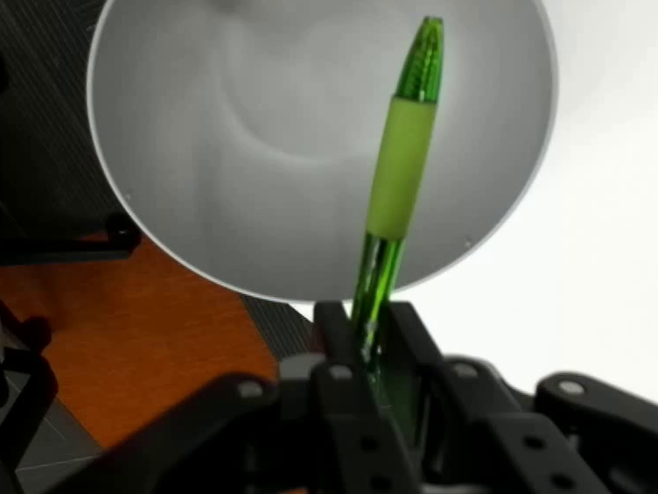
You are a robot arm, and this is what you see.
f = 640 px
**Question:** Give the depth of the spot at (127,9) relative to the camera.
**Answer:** About 8.4in.

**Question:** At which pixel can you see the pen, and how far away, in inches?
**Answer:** (401,166), 6.1in

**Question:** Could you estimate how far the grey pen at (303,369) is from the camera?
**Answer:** I can't tell, because I don't see any grey pen.

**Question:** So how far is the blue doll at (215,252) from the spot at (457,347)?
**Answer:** I can't tell, because I don't see any blue doll.

